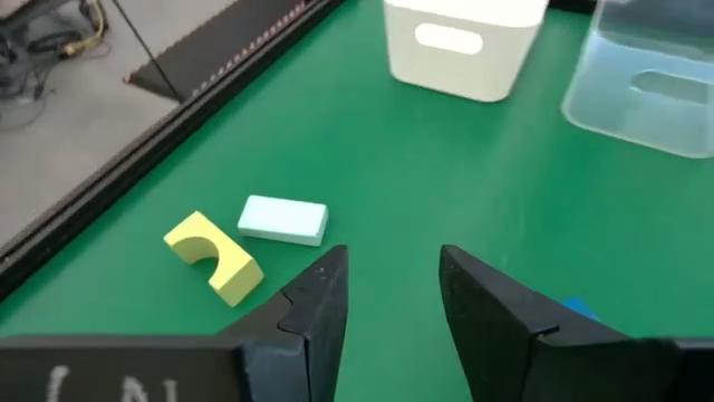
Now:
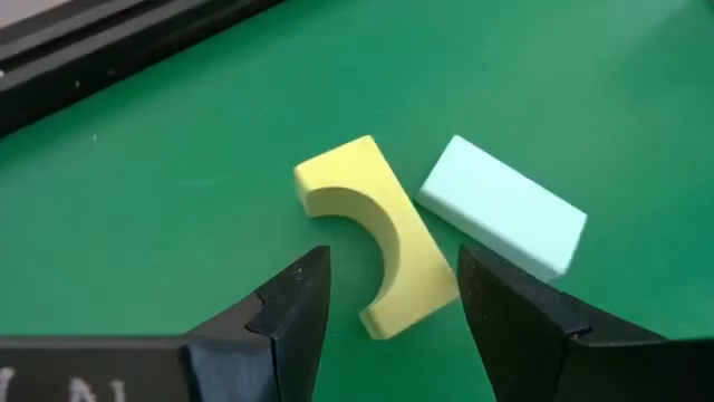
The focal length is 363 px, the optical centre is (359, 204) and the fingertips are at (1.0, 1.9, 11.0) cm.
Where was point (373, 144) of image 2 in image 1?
[199, 213]
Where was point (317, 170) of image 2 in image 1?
[174, 235]
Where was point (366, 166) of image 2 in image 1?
[198, 224]
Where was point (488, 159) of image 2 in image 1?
[269, 199]
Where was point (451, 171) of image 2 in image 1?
[250, 212]
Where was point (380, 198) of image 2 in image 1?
[207, 235]
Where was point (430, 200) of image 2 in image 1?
[246, 230]
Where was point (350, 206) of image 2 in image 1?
[205, 248]
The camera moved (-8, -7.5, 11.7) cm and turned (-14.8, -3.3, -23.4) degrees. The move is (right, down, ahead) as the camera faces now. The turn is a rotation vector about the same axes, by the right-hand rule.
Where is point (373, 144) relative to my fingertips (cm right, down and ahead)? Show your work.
Same point in image 1: (199, 213)
Lens distortion: small
With the camera's turn undone = (199, 213) rotated by (14.8, 3.3, 23.4) degrees = (245, 58)
Disparity in x = 245 - 373 = -128 px
Pixels from centre = 245 - 359 = -114 px
Depth = (focal length × move right - pixels from centre × move ahead) / disparity = (363 × (-8) - (-114) × 11.7) / (-128) = (-2904 - (-1333.8)) / (-128) = -1570.2 / (-128) = 12.3 cm
Right of the camera = (x - centre x) × depth / focal length = (373 - 359) × 12.3 / 363 = 0.5 cm
Down from the camera = (y - centre y) × depth / focal length = (144 - 204) × 12.3 / 363 = -2.0 cm
Offset = (right, down, depth) - fingertips = (0.5, -2.0, 12.3) - (1.0, 1.9, 11.0) = (-0.5, -3.9, 1.3) cm
Between the fingers? no
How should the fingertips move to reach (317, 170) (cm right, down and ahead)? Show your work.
Same point in image 1: (174, 235)
Lens distortion: small
With the camera's turn undone = (174, 235) rotated by (14.8, 3.3, 23.4) degrees = (215, 70)
Disparity in x = 215 - 317 = -102 px
Pixels from centre = 215 - 359 = -144 px
Depth = (focal length × move right - pixels from centre × move ahead) / disparity = (363 × (-8) - (-144) × 11.7) / (-102) = (-2904 - (-1684.8)) / (-102) = -1219.2 / (-102) = 12.0 cm
Right of the camera = (x - centre x) × depth / focal length = (317 - 359) × 12.0 / 363 = -1.4 cm
Down from the camera = (y - centre y) × depth / focal length = (170 - 204) × 12.0 / 363 = -1.1 cm
Offset = (right, down, depth) - fingertips = (-1.4, -1.1, 12.0) - (1.0, 1.9, 11.0) = (-2.4, -3.0, 1.0) cm
Between the fingers? no
